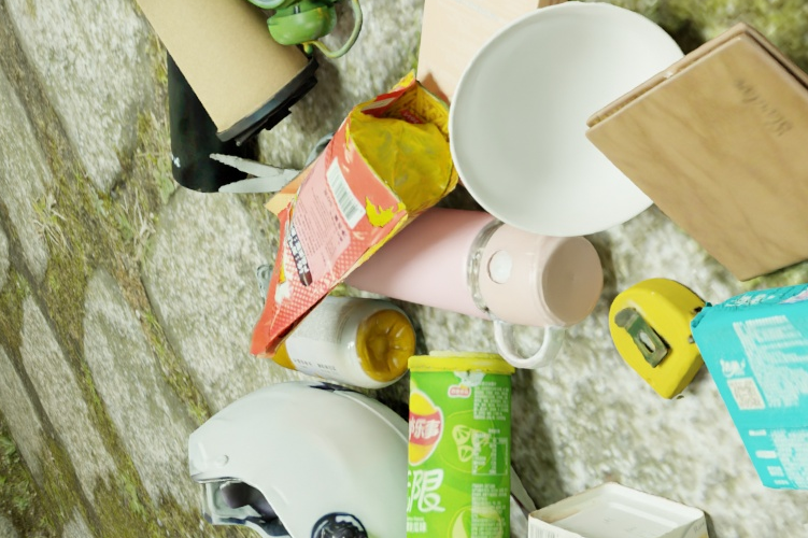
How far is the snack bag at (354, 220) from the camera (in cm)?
64.0
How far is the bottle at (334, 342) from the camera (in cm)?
80.9
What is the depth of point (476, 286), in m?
0.593
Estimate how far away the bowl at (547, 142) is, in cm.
49.9
